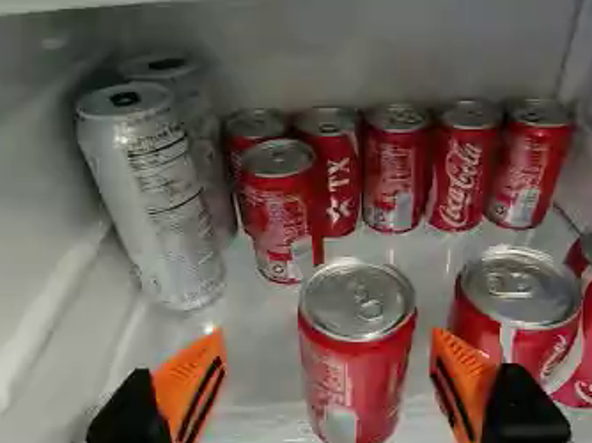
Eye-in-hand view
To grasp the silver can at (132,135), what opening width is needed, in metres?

0.059 m.

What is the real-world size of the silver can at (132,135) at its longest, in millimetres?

159 mm.

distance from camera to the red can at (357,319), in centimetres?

18.5 cm.

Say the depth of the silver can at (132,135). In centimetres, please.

24.0 cm.

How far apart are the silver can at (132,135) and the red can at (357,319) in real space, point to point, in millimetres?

167 mm.

